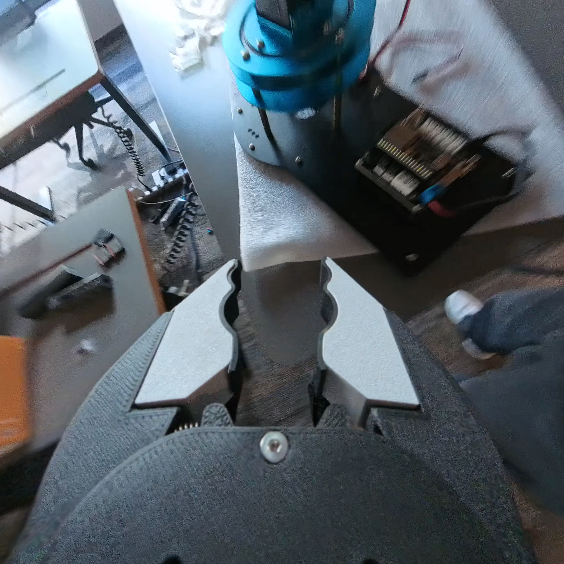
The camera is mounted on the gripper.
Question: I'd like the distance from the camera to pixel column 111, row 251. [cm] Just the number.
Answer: 70.3

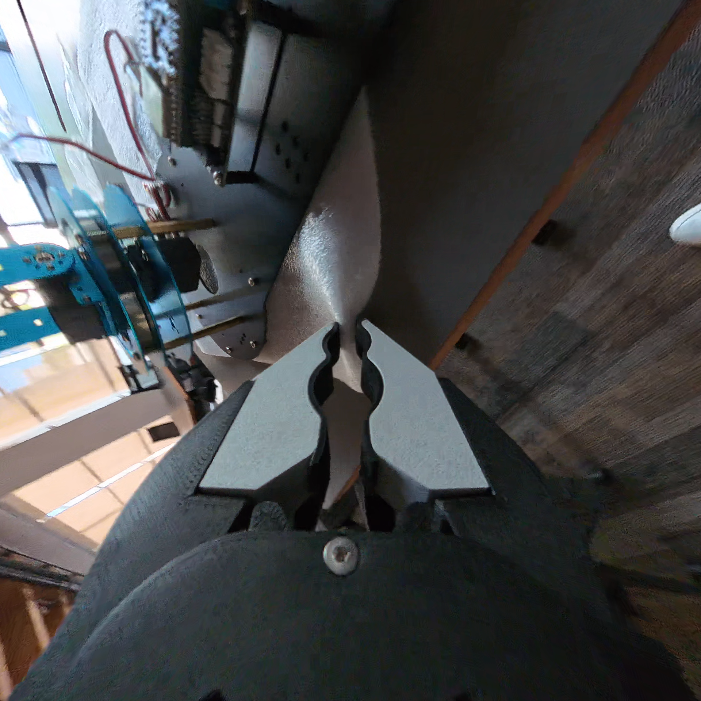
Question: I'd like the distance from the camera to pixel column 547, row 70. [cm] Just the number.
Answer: 7.2

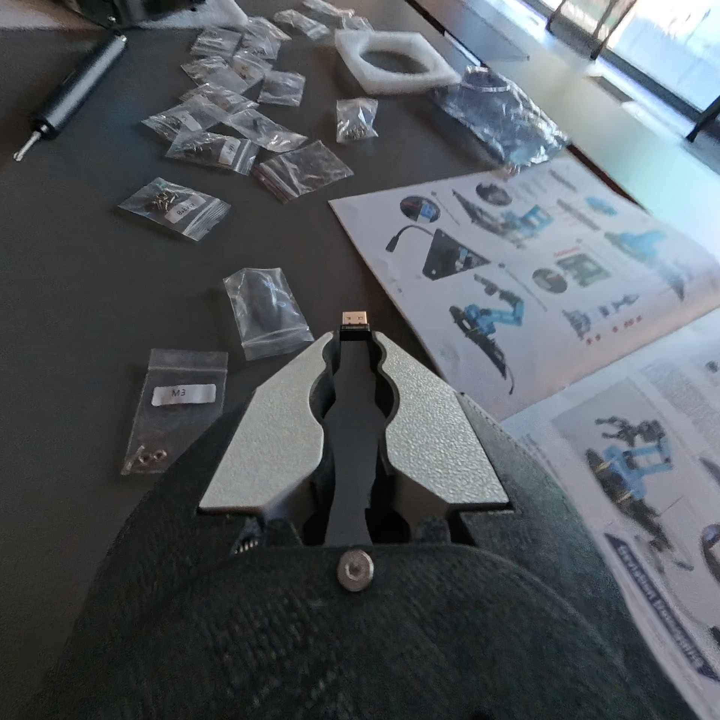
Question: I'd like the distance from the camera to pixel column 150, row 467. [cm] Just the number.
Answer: 14.3

